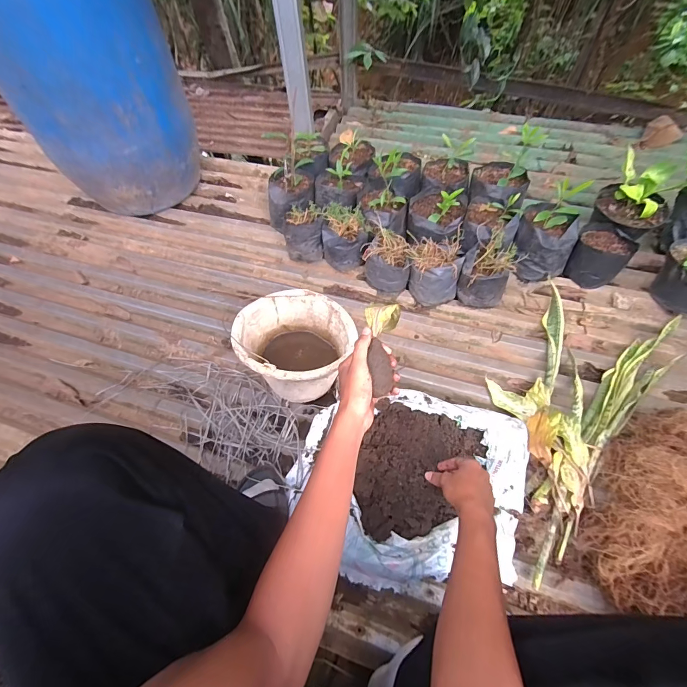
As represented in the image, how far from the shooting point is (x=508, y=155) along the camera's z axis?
4.178 ft

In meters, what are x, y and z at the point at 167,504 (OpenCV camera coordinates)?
(-0.150, 0.137, 0.302)

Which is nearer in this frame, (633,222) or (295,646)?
(295,646)

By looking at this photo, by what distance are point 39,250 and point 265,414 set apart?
984mm

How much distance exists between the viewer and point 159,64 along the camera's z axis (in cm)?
94.9

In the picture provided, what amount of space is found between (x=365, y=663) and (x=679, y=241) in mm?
1165

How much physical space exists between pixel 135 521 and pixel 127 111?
3.565ft

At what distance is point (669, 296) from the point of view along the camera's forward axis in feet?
2.782

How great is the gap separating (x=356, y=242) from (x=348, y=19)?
104.0 cm

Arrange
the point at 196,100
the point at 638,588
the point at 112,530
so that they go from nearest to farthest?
the point at 112,530, the point at 638,588, the point at 196,100

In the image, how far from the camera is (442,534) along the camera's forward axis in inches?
23.22

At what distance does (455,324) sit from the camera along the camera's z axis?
2.946 feet

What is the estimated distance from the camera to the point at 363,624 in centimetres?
58.5

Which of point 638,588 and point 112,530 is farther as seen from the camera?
point 638,588

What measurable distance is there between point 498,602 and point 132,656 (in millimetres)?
345

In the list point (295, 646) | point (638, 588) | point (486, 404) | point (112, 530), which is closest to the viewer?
point (112, 530)

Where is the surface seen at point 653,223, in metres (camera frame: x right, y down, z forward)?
(0.797, -0.308, 0.911)

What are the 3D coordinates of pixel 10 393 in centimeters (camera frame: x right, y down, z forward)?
(-80.5, 12.0, 85.5)

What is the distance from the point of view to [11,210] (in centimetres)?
124.9

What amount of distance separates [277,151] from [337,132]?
0.256 meters

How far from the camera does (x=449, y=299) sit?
0.937 m

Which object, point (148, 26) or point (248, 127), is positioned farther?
point (248, 127)

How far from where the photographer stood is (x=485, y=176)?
1.004 metres
